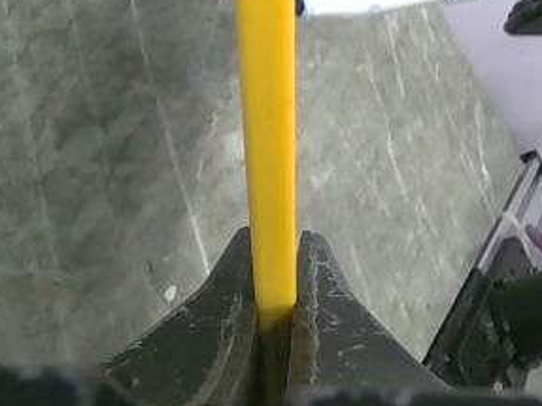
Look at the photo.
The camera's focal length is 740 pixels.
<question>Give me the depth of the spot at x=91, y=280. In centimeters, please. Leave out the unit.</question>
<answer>29.4</answer>
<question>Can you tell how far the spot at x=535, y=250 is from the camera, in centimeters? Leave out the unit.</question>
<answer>65.8</answer>
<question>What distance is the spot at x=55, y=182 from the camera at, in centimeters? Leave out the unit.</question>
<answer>29.7</answer>
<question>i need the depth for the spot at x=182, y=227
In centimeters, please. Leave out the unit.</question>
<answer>34.3</answer>
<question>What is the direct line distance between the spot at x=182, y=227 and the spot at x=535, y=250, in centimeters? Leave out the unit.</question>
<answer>42.3</answer>
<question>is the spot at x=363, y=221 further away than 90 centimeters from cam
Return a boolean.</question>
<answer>False</answer>
